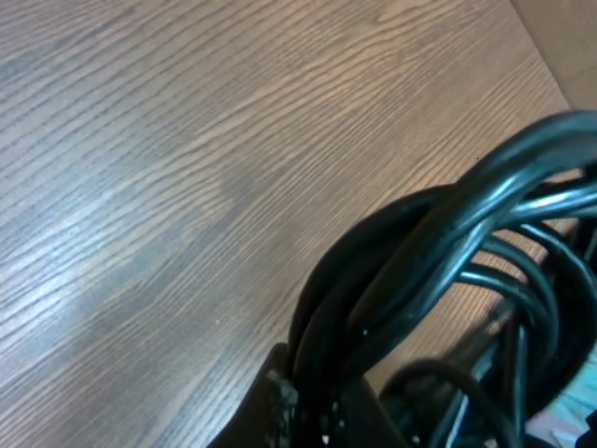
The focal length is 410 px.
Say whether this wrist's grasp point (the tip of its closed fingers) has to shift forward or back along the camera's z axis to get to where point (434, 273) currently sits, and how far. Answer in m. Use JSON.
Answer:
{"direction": "back", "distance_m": 0.018}

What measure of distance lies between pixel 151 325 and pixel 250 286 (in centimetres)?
8.9

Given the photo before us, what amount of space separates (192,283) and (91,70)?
19.5 centimetres

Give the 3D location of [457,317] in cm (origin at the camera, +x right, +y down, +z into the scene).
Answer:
(18.9, 11.2, 47.0)

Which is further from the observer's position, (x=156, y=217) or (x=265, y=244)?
(x=265, y=244)

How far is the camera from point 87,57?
1.119 feet

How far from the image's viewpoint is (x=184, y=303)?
0.348 meters

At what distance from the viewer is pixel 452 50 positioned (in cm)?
52.5

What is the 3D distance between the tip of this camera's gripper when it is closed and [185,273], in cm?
27.6

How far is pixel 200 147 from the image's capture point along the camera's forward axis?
0.370 m

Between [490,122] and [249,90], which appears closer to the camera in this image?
[249,90]

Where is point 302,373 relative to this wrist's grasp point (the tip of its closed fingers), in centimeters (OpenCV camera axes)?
(-0.3, -0.2, -1.0)

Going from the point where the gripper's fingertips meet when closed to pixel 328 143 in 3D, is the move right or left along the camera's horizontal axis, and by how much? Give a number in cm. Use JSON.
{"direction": "right", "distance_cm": 2.8}

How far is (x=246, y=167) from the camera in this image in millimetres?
386

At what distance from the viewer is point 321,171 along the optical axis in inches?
16.50

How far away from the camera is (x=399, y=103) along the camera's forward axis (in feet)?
1.558

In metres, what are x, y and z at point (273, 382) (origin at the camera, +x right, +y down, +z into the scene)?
(-0.005, 0.029, 0.074)

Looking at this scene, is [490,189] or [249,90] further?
[249,90]

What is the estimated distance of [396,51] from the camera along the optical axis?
484 mm

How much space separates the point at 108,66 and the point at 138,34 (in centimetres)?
4.1

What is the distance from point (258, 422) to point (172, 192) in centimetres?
31.6

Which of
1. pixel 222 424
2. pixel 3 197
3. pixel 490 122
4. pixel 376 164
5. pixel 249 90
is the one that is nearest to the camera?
pixel 3 197

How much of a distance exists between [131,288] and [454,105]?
17.10 inches

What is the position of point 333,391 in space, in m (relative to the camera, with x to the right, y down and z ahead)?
(0.008, 0.035, 0.085)

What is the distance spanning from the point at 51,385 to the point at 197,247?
14.5 centimetres

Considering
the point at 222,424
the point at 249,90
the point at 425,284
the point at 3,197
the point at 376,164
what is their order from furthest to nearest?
1. the point at 376,164
2. the point at 249,90
3. the point at 222,424
4. the point at 3,197
5. the point at 425,284

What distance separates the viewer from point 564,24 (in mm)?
564
